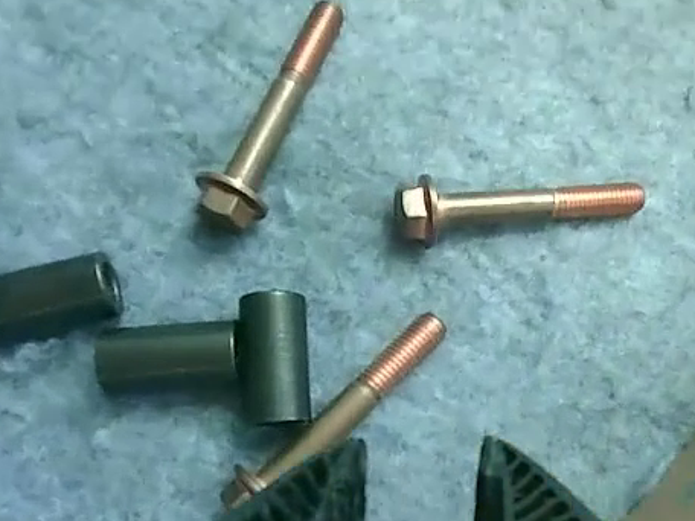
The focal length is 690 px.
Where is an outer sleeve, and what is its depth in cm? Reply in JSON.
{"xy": [40, 300], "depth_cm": 17.4}
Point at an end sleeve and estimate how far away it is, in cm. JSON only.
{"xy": [276, 355], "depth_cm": 17.8}
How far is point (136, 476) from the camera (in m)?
0.184
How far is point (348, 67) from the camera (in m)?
0.210
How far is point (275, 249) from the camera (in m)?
0.199
